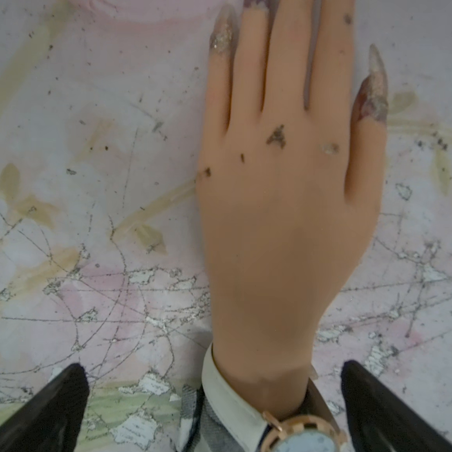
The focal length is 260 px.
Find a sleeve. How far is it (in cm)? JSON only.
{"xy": [223, 426], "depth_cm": 11.4}
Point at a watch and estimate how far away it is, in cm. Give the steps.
Pixel: (301, 444)
Edges: (262, 440), (340, 446)
Apparent size = sqrt((340 - 262)**2 + (446 - 440)**2) = 78 px
Real size ~ 3.1 cm
Distance = focal length * real size / apparent size = 260 * 3.1 / 78 = 10.3 cm
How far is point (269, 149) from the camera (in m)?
0.111
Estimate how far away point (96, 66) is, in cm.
13.8
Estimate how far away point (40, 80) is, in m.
0.138
